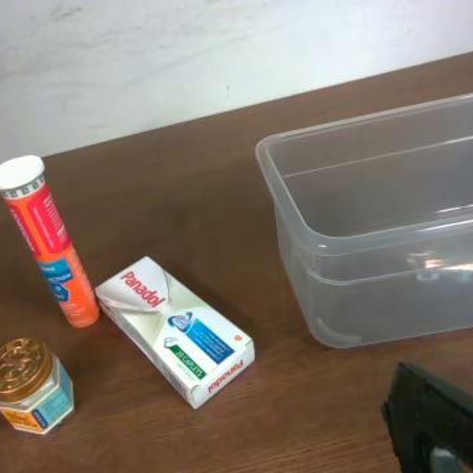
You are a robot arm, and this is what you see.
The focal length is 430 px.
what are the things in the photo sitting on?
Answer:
a dark brown wooden surface
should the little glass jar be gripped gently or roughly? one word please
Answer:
gently
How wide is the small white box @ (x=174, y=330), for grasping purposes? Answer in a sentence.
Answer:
A grasp on the small white box @ (x=174, y=330) requires a jaw opening of about 2.1 inches.
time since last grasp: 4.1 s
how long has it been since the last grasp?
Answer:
it's been 4.1 s since the last grasp.
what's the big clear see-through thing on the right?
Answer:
it's an empty plastic container with no lid on.
